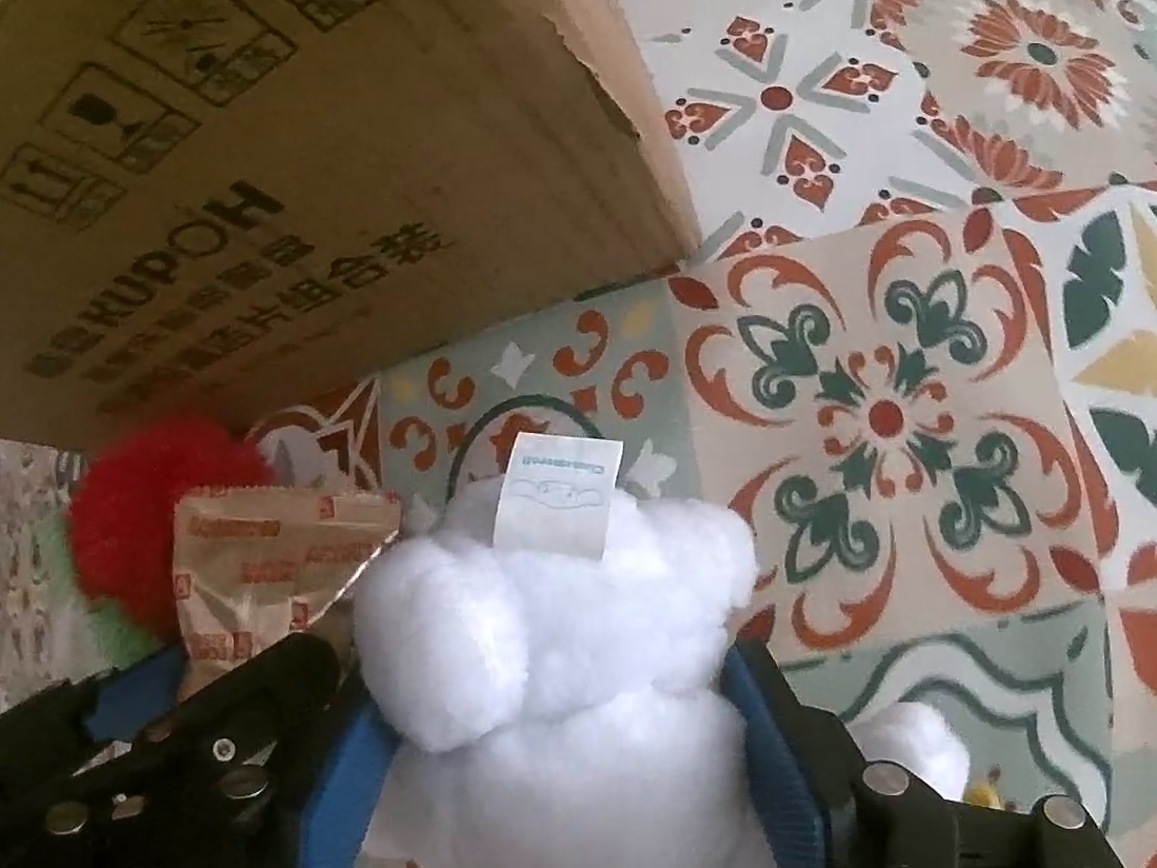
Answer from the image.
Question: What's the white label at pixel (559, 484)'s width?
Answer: ~0.017 m

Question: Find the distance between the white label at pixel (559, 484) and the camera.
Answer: ~0.105 m

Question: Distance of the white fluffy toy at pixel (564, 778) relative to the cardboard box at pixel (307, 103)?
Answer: ~0.111 m

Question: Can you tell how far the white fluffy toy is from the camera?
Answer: ~0.091 m

